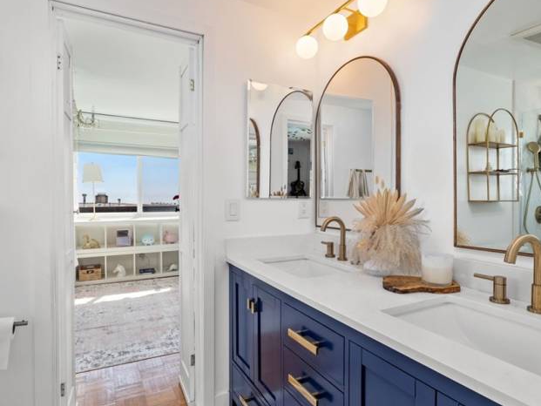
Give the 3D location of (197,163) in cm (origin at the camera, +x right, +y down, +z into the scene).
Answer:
(-40, -22, 187)

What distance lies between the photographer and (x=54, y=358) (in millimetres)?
1568

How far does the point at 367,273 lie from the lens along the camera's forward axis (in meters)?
1.48

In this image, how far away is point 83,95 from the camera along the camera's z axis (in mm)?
3953

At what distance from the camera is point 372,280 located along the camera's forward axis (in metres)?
1.41

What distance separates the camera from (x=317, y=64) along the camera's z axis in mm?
2180

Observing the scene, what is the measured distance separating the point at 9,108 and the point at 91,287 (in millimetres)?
3721

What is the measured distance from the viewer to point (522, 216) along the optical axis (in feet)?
3.63

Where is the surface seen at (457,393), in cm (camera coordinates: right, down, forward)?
(38, 39, 67)

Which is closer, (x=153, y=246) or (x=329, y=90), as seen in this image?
(x=329, y=90)

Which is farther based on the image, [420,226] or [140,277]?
[140,277]

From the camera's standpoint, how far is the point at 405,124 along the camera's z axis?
1.56m

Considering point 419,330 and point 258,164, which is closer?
point 419,330

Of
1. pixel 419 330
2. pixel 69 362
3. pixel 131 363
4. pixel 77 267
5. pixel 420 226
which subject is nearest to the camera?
pixel 419 330

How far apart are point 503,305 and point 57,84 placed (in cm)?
201

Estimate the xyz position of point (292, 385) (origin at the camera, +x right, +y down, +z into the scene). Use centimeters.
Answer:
(9, 70, 128)

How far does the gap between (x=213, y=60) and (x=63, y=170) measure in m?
0.95

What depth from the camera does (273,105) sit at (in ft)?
6.71

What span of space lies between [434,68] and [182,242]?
171 cm

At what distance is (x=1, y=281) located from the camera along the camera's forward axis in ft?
4.88

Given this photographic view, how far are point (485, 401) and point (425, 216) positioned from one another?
94 centimetres

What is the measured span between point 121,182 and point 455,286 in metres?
5.16

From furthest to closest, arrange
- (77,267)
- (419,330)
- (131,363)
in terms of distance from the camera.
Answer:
(77,267) > (131,363) > (419,330)
